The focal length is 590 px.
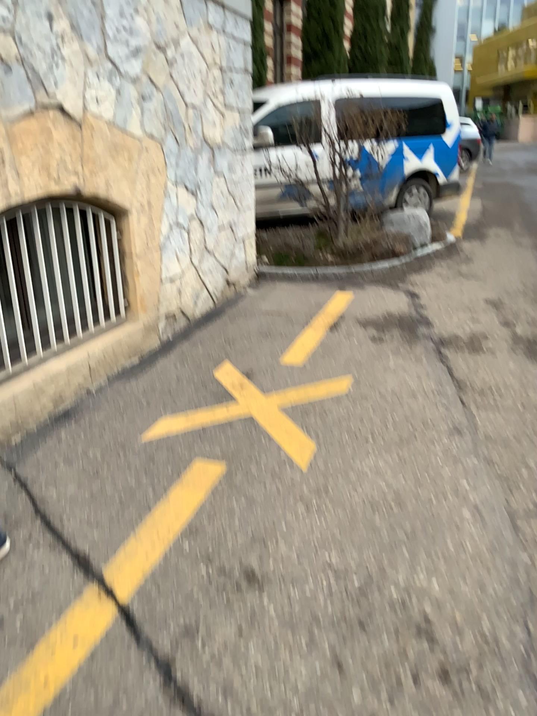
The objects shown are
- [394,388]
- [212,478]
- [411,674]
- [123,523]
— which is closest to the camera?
[411,674]

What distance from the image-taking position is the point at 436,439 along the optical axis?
2809 mm

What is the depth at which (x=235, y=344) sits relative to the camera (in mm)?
4078

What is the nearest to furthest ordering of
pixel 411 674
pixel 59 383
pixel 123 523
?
pixel 411 674, pixel 123 523, pixel 59 383

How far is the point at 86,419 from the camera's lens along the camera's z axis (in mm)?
2986

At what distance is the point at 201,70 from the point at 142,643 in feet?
12.1

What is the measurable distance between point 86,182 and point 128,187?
1.42 ft

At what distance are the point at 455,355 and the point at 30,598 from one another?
2902 mm

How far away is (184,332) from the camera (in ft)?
14.0

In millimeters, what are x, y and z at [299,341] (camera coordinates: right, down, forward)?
(222, -62, 4117)

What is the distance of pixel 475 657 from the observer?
1648 mm

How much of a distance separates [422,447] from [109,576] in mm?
1496

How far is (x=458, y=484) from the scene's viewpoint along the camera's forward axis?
96.4 inches

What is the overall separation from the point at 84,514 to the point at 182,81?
2.86 meters

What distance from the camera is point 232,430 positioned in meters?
2.86

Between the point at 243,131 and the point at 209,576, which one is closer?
the point at 209,576

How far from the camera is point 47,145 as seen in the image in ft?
8.83

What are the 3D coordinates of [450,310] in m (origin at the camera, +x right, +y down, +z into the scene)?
(1.48, -0.32, 4.78)

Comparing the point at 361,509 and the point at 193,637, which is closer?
the point at 193,637

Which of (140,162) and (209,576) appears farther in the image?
(140,162)

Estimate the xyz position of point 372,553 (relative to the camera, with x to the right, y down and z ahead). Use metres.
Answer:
(0.36, 0.71, 2.05)

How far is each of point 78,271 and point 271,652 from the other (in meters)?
2.21

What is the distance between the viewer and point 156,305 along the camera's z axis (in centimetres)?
386
